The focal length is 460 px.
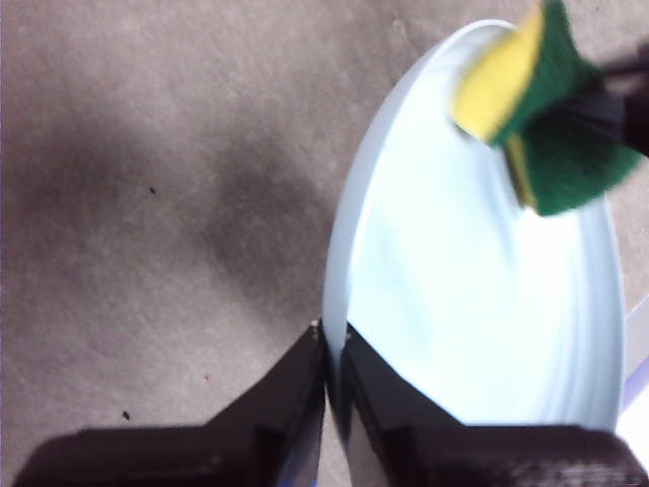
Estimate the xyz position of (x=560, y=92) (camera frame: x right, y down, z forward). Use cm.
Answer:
(9.8, -6.5, 20.0)

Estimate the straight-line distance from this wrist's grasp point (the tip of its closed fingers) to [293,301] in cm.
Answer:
15.2

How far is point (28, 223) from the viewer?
0.780 ft

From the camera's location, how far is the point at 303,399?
88 millimetres

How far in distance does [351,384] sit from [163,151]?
0.216 meters

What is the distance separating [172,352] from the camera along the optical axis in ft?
0.826

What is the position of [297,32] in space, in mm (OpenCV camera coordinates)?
(-24, -148, 324)

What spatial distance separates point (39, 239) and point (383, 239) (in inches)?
7.44

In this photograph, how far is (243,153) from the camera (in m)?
0.289

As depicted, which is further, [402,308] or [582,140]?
[582,140]

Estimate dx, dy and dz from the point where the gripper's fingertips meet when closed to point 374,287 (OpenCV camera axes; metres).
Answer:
(0.014, -0.013, 0.015)

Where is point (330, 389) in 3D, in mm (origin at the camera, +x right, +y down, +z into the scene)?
(-1, 38, 120)

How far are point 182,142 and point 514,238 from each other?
0.193 metres

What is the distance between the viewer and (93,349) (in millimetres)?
238

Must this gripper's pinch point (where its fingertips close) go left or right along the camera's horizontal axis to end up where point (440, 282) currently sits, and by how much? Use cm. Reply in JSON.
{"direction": "right", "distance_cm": 4.1}

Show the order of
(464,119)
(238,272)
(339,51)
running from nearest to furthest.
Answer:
(464,119) → (238,272) → (339,51)

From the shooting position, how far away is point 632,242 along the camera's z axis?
42.0cm

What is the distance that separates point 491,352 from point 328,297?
107 millimetres

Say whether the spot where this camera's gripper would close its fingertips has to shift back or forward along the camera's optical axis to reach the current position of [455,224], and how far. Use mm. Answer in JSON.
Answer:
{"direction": "forward", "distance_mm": 46}

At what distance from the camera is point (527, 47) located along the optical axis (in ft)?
0.593

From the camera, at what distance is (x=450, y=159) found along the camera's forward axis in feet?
0.579

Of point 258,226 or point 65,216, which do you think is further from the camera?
point 258,226

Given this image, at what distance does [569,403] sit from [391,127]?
0.563 ft

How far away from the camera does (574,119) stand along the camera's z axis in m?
0.211

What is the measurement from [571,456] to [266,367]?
0.231 m

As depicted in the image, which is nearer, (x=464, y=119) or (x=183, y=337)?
(x=464, y=119)

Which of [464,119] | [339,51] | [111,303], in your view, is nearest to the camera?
[464,119]
